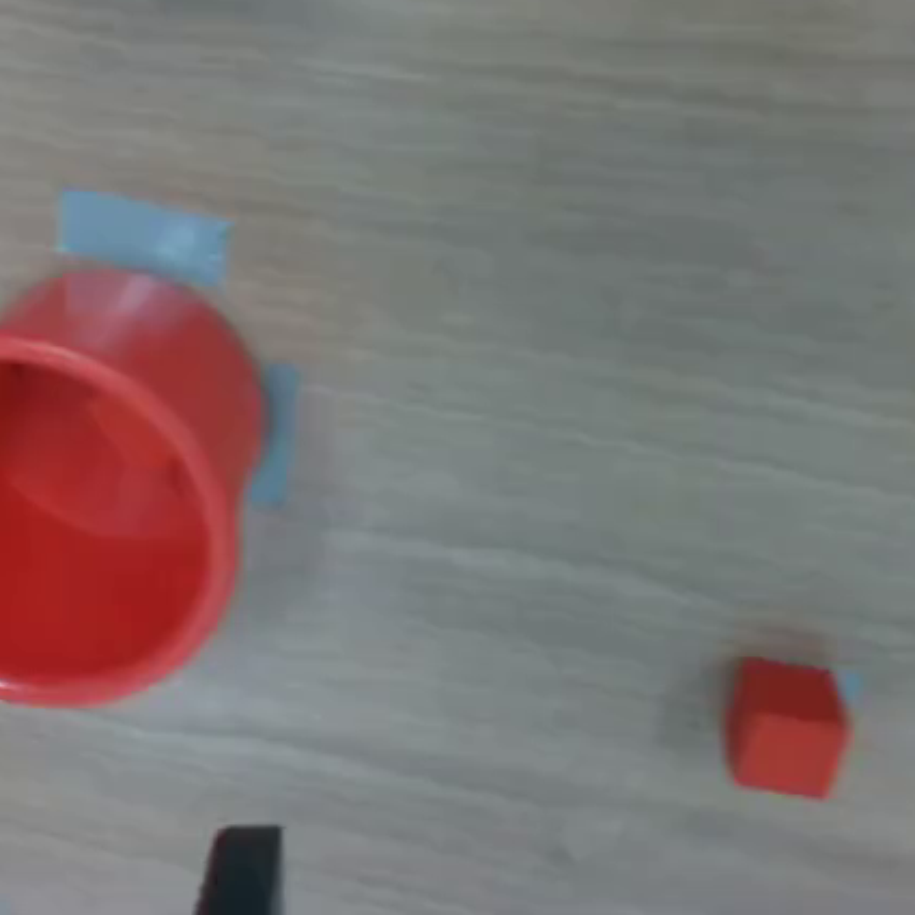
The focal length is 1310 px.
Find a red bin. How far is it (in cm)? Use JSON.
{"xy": [33, 472], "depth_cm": 36.5}
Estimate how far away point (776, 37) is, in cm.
30.0
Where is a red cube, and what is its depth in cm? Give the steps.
Pixel: (789, 720)
Opposite edges: (778, 790), (797, 667)
Size in pixels = sqrt((797 - 778)^2 + (790 - 667)^2) = 124 px
Physical size: about 3.3 cm
Distance = focal length * physical size / size in pixels = 1310 * 3.3 / 124 = 34.9 cm
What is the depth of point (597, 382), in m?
0.340
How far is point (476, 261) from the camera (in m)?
0.330
